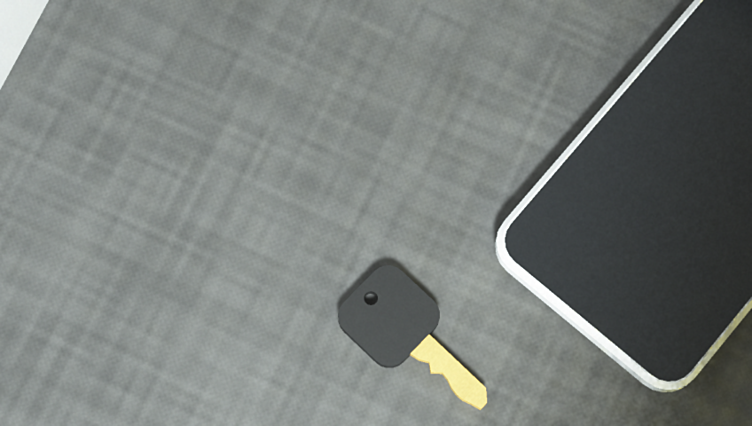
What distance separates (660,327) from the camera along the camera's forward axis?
19.04 inches

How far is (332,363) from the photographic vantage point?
488 mm

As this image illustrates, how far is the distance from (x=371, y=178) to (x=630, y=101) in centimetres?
7.8

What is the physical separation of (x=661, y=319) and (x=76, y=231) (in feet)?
0.551

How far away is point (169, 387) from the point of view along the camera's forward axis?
1.592 ft

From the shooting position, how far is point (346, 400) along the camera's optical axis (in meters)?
0.485

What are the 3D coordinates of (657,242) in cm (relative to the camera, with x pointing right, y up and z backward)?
(8.0, -0.8, -49.0)

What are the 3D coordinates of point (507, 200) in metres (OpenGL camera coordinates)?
(0.038, 0.004, -0.500)

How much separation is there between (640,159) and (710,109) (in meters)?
0.026

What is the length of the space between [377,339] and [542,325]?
0.155 ft

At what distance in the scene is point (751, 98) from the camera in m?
0.500

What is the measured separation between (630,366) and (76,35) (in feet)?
0.614

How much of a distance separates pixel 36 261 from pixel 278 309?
2.77 inches

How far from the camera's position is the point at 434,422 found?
1.589 ft

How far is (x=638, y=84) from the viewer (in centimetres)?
50.1

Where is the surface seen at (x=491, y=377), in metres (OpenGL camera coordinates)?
(0.033, -0.046, -0.488)

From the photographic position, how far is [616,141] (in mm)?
497

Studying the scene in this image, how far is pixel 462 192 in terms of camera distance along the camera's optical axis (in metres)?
0.501
